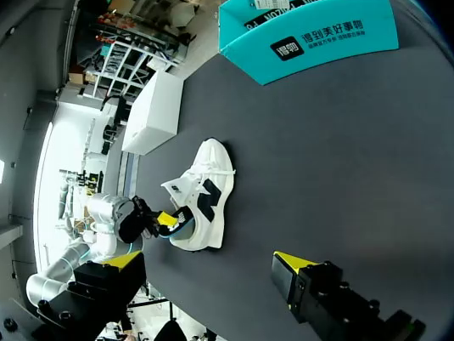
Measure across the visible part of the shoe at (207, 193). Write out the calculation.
Real size ≈ 14.2 cm
Opposite edges: (171, 198), (230, 191)
Size in pixels = sqrt((230 - 171)^2 + (198 - 191)^2) = 59 px
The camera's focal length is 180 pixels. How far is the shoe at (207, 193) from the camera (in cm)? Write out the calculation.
Distance from the camera = focal length * real size / size in pixels = 180 * 14.2 / 59 = 43.3 cm
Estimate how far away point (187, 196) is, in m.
0.39
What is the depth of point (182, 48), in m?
2.66
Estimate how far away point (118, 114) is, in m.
3.08
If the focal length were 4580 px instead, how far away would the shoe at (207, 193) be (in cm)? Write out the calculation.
Distance from the camera = focal length * real size / size in pixels = 4580 * 14.2 / 59 = 1102.3 cm
